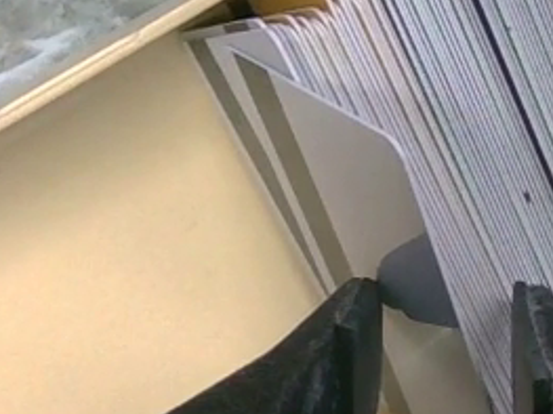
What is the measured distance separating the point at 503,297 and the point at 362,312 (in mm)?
30

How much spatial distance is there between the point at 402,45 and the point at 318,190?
0.107 ft

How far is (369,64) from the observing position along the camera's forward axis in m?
0.14

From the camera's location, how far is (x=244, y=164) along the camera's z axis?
192 millimetres

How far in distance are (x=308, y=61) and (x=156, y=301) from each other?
78 mm

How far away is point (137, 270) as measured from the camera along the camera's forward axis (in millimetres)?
192

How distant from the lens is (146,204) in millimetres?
190

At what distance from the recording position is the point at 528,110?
0.14 metres

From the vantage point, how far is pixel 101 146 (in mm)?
188

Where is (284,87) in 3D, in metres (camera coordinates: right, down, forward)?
(0.002, -0.018, 0.140)

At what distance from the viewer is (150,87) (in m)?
0.19

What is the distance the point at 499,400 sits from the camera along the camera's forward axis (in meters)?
0.15

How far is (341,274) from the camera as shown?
0.17 m

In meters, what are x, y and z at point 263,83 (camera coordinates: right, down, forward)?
(-0.001, -0.019, 0.145)

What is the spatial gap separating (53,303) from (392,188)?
8.0 cm

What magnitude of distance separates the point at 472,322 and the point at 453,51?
43mm

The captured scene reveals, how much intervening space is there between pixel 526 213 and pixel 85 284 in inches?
3.57

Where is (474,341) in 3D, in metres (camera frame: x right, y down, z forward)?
(0.032, 0.022, 0.145)
